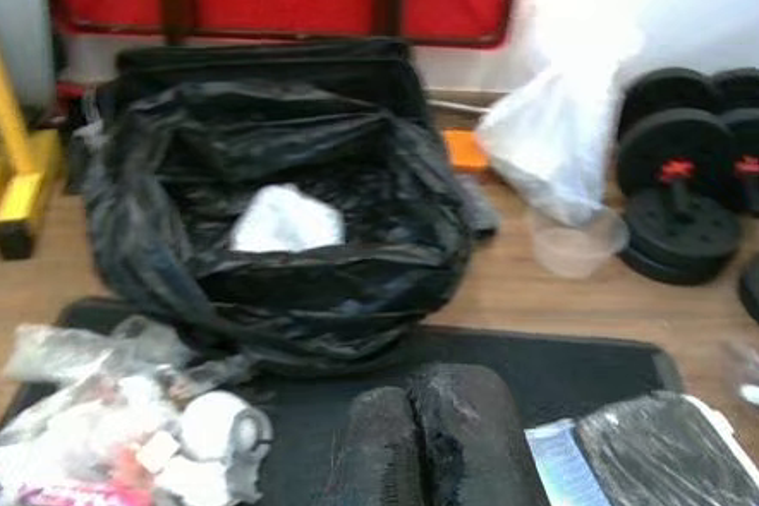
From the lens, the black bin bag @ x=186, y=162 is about 99.7 centimetres away.
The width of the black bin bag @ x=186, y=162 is 46.9 centimetres.
